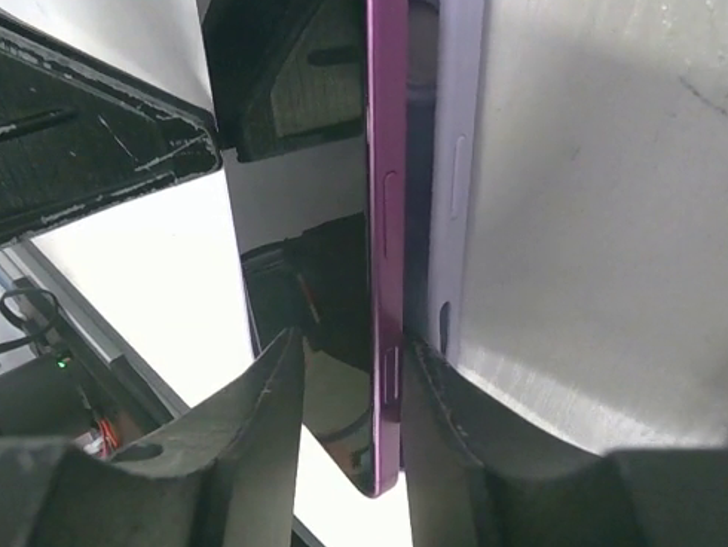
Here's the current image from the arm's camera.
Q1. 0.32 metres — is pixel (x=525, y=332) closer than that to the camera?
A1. Yes.

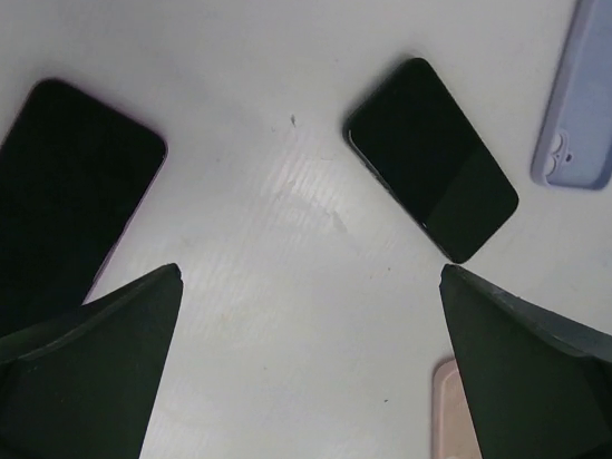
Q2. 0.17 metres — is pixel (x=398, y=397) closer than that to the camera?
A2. No.

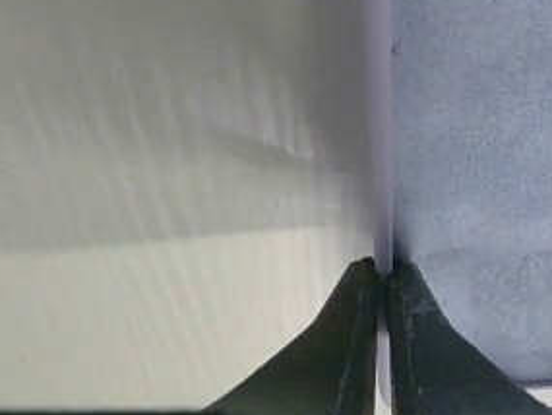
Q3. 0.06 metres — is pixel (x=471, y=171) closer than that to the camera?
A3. No.

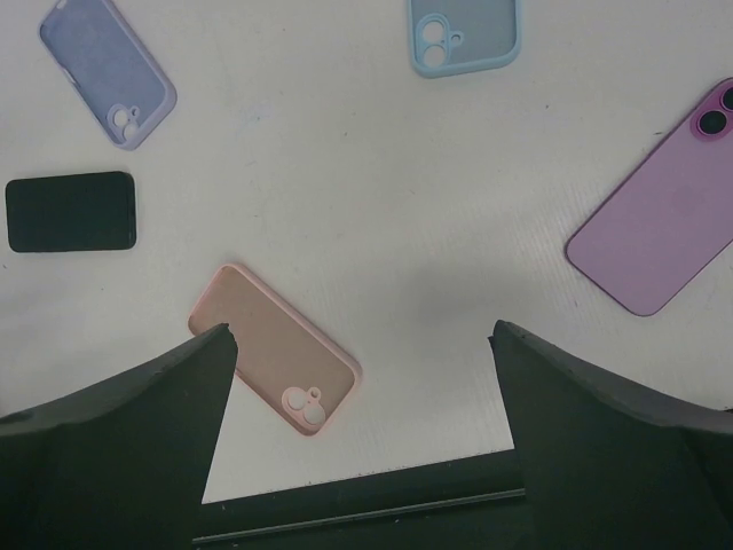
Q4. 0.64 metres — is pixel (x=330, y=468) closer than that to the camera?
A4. Yes.

